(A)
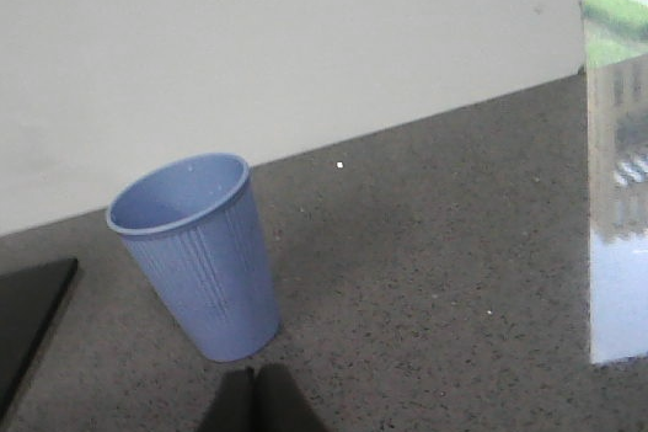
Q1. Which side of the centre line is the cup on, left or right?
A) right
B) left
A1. B

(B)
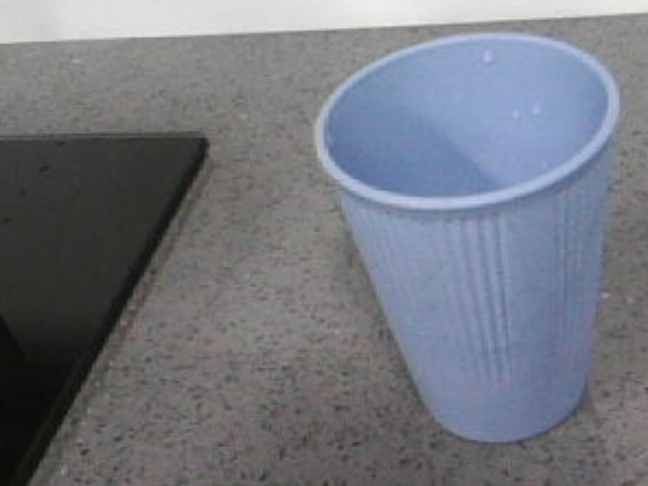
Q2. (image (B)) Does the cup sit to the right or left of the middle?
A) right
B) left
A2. A

